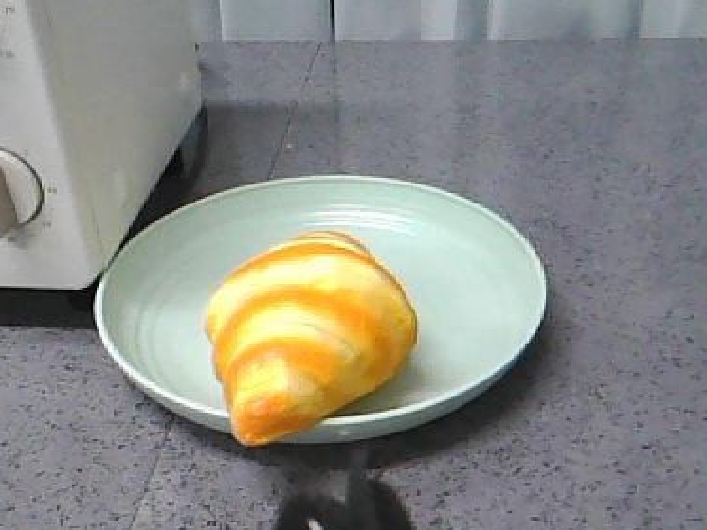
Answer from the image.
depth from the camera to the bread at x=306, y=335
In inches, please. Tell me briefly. Maybe 12.8 inches.
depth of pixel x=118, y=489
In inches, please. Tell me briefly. Maybe 13.5 inches.
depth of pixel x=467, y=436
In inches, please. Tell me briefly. Maybe 14.2 inches.
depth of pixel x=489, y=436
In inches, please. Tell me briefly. Maybe 14.2 inches.
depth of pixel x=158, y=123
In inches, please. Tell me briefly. Maybe 19.1 inches.
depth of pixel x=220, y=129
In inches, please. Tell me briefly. Maybe 24.5 inches.
